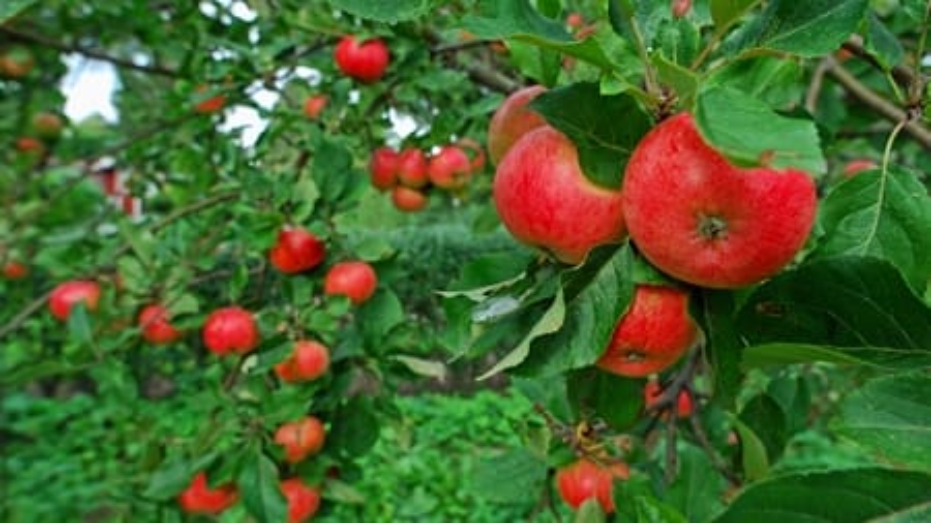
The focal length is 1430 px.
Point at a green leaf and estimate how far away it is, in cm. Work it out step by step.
Position in the image: (747, 137)
Edges: (696, 106), (826, 164)
Span in the image = √((826 - 696)² + (164 - 106)²) = 142 px
Actual span ≈ 4.8 cm
Depth = focal length · actual span / span in the image = 1430 · 4.8 / 142 = 48.3 cm
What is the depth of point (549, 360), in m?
0.576
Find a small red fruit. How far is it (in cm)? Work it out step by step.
Position in the image: (712, 209)
Edges: (625, 174), (801, 247)
Span in the image = √((801 - 625)² + (247 - 174)²) = 191 px
Actual span ≈ 7.3 cm
Depth = focal length · actual span / span in the image = 1430 · 7.3 / 191 = 54.7 cm
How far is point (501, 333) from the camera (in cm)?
60.9
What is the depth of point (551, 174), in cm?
59.8
